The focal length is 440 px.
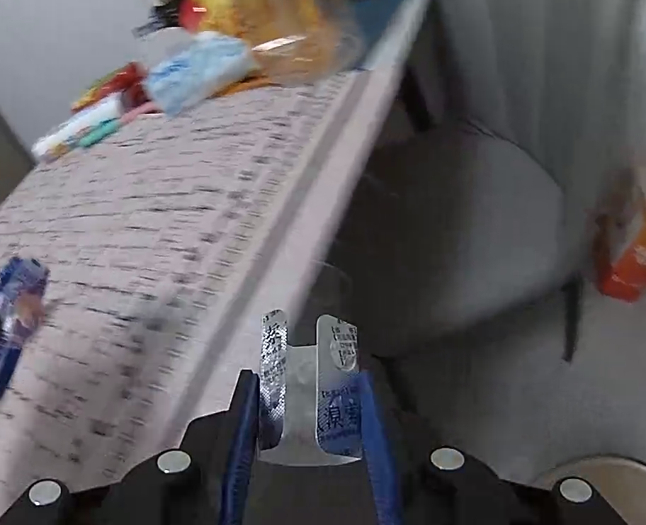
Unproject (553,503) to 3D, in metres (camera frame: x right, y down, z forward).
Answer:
(0.042, 0.043, 0.062)

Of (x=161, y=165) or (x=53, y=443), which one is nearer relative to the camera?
(x=53, y=443)

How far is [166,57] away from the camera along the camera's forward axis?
49.4 cm

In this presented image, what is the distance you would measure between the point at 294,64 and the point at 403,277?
32.8 centimetres

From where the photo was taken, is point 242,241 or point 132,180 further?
point 132,180

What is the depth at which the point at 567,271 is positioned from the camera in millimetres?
550

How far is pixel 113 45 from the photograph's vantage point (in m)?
1.077

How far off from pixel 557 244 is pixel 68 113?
1.636 meters

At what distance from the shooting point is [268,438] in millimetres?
110

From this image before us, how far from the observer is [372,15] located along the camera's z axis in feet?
1.858

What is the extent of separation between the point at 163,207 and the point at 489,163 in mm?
567

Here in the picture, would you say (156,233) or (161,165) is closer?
(156,233)

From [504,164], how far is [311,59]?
426 mm

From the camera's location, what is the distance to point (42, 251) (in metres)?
0.416

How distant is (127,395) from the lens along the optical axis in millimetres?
236

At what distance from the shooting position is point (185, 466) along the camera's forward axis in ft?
0.239

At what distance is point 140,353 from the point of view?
0.839 feet

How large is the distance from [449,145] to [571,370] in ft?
1.830

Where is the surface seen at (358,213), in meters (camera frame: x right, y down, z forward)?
(0.060, -0.083, 0.737)

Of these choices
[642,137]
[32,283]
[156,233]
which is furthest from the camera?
[642,137]

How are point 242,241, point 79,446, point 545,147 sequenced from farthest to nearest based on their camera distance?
1. point 545,147
2. point 242,241
3. point 79,446

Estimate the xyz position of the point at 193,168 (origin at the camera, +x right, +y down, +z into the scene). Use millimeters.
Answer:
(-124, -91, 401)

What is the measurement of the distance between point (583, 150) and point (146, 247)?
47.6 cm
